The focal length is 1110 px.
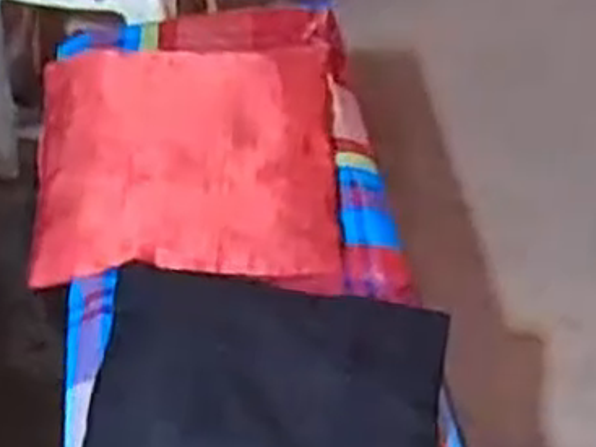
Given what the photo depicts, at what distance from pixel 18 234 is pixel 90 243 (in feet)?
2.028

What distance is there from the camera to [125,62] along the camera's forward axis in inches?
53.23

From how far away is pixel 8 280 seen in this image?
5.694ft

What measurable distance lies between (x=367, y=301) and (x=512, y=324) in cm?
66.3

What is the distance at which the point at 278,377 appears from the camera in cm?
112.3

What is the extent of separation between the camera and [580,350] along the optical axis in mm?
1736

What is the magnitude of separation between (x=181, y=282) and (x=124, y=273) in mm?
62

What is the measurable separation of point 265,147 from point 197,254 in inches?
6.13

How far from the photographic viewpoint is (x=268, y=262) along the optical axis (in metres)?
1.235

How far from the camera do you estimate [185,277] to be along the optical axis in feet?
3.915

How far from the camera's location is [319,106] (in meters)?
1.346

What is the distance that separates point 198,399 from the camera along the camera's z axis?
1.100 m

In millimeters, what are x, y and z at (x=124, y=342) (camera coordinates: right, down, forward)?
(-180, 123, 1133)

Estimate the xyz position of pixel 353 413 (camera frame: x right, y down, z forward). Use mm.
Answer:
(54, 190, 1110)

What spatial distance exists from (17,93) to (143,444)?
2.905 ft

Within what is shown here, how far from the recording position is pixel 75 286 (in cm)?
120.4

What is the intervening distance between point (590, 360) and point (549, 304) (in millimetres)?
124

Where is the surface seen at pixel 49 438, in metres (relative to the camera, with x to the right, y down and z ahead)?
(-0.373, 0.322, 1.626)

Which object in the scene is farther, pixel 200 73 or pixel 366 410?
pixel 200 73
